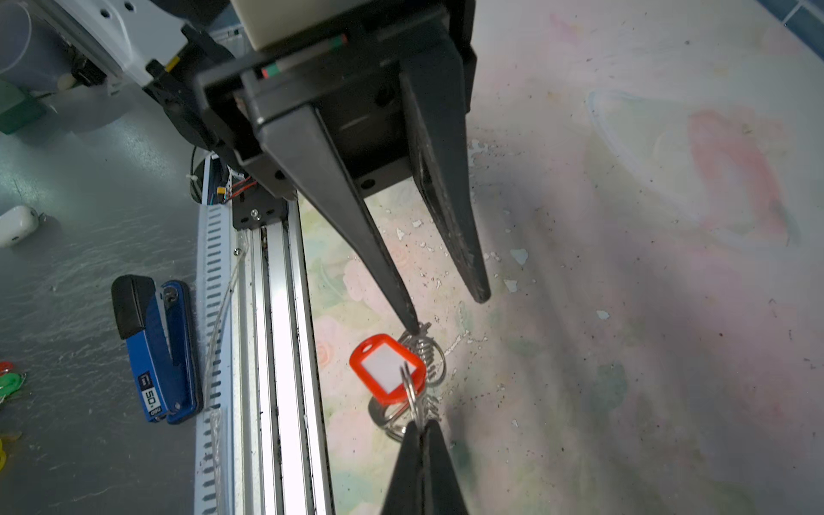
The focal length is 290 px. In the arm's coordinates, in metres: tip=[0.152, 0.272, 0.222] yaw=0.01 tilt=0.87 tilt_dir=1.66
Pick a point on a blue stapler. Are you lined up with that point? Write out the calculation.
Blue stapler: at (152, 313)
Spot straight below the gripper: (437, 411)
Error right in the picture ≈ -0.306 m
Error up in the picture ≈ 0.086 m
Picture right, in the arm's axes = (cos(yaw), sin(yaw)) = (cos(0.01), sin(0.01)) = (1.000, 0.010)
Picture up, in the arm's axes = (-sin(yaw), cos(yaw)) = (-0.010, 1.000)
Move = error right × picture right + error up × picture up = -0.306 × (1.000, 0.010) + 0.086 × (-0.010, 1.000) = (-0.307, 0.083) m
Target = tip + move = (0.152, 0.272) + (-0.307, 0.083) = (-0.155, 0.355) m
Distance to move = √((-0.307)² + 0.083²) = 0.318 m
Lined up (within 0.02 m)? 0.318 ≥ 0.02, so no
